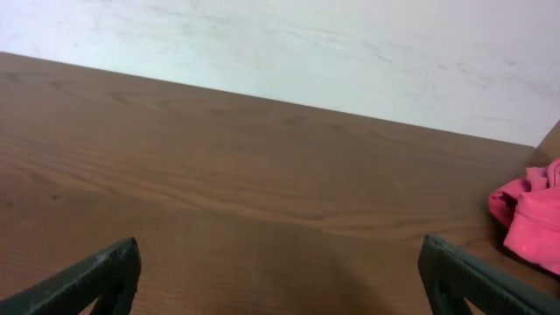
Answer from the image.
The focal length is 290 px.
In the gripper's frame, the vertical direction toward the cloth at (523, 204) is down.
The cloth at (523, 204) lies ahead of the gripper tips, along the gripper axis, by 19.5 centimeters.
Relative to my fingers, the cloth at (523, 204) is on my right.
